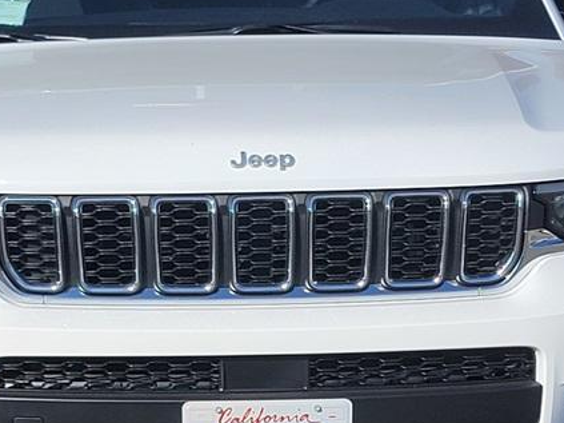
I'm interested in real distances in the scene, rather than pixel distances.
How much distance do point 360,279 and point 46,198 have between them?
2.08 feet

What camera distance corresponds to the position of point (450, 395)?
3.54m

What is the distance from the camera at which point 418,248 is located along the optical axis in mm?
3641

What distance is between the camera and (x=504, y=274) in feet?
12.0

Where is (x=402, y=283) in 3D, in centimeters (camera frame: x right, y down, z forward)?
(24, 14, 363)

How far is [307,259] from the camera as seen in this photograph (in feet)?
11.8

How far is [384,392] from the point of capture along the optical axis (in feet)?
11.6

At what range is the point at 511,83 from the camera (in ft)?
13.7

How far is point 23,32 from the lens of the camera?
15.9 ft

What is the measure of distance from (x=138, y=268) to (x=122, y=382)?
0.22 meters

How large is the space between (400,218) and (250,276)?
317 millimetres

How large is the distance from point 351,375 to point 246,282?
27 centimetres

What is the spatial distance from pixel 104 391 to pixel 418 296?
0.64 m

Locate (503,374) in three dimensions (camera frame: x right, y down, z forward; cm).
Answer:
(43, 32, 360)

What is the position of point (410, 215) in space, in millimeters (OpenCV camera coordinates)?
(251, 8, 3639)

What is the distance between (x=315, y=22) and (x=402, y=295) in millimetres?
1462

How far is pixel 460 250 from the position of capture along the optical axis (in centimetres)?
365

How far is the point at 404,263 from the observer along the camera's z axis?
3637 millimetres
